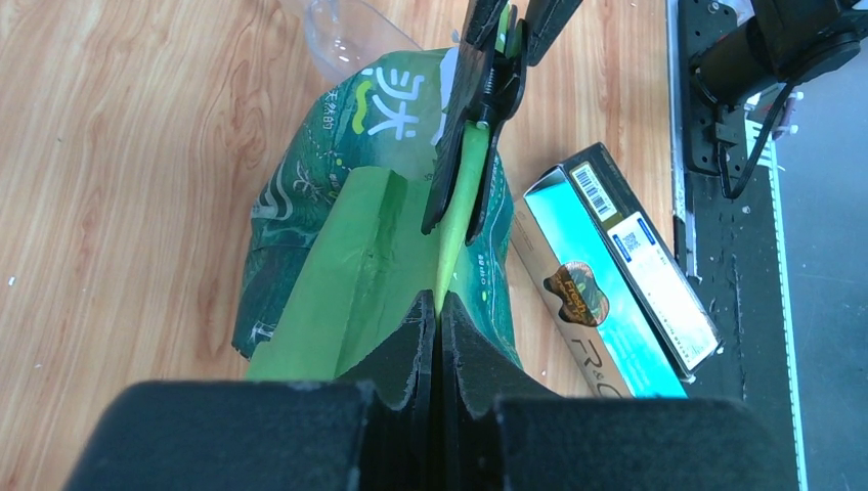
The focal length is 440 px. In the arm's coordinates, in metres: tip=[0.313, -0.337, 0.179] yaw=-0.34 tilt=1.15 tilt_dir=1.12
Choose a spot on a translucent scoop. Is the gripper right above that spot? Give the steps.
Translucent scoop: at (351, 35)
Where the gripper would land: (381, 331)
Offset right in the image ≈ -0.034 m
Offset up in the image ≈ 0.212 m
Image right, in the arm's axes = (cos(yaw), sin(yaw)) = (cos(-0.34), sin(-0.34)) = (0.943, -0.333)
Image up, in the arm's axes = (-sin(yaw), cos(yaw)) = (0.333, 0.943)
Move = offset right × image right + offset up × image up = -0.034 × (0.943, -0.333) + 0.212 × (0.333, 0.943) = (0.039, 0.211) m
New position = tip + move = (0.313, -0.337) + (0.039, 0.211) = (0.352, -0.126) m
Length of the move = √(0.039² + 0.211²) = 0.215 m
Lined up (within 0.02 m)? 0.215 ≥ 0.02, so no
